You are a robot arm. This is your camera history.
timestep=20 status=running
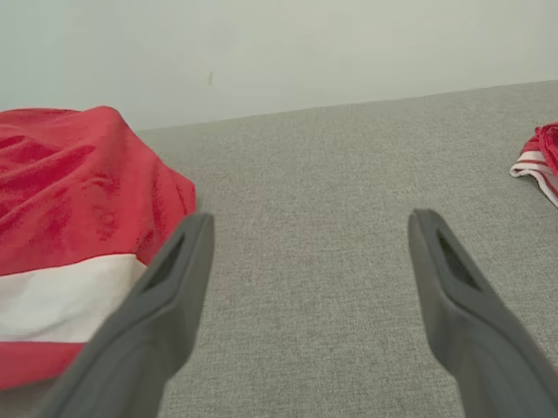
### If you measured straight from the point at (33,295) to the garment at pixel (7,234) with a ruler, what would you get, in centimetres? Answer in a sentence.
The distance is about 3.3cm.

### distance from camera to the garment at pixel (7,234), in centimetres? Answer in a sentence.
The depth is 23.3cm.

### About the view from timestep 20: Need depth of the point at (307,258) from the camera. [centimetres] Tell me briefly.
Close to 26.9cm.

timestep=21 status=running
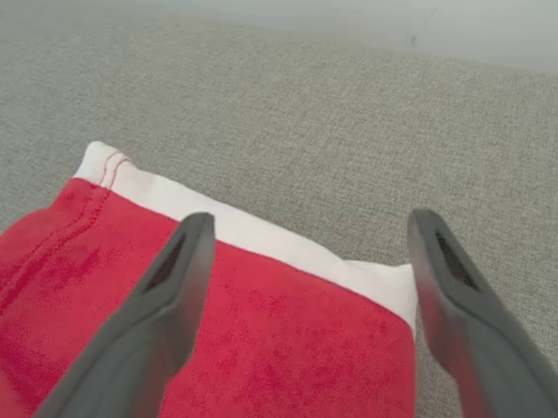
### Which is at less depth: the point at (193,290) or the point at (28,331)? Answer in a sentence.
The point at (193,290) is nearer the lens.

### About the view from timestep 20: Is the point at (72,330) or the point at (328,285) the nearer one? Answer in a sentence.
That's the point at (72,330).

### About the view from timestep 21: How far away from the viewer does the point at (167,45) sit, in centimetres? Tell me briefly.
Approximately 37.2cm.

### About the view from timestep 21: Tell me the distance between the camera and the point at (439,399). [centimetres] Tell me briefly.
About 17.7cm.

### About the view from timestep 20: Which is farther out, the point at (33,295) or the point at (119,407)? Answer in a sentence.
The more distant is the point at (33,295).

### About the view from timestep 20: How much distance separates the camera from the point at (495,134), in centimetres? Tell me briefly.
About 36.4cm.

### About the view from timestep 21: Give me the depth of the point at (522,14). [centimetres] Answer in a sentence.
It's roughly 41.0cm from the lens.

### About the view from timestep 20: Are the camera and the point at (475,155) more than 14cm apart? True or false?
True

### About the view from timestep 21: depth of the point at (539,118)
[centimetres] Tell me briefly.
About 26.7cm from the camera.

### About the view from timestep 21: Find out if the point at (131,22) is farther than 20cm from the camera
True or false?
True

